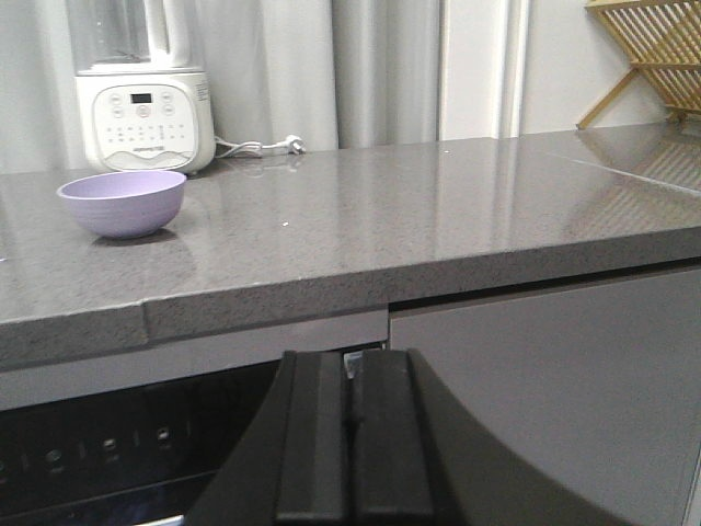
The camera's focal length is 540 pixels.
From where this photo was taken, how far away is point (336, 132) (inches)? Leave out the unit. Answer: 44
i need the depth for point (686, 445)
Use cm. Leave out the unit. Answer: 77
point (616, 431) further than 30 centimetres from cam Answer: Yes.
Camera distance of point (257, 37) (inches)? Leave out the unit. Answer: 41
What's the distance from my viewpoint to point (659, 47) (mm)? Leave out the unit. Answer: 1127
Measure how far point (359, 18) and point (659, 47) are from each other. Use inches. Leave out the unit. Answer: 24
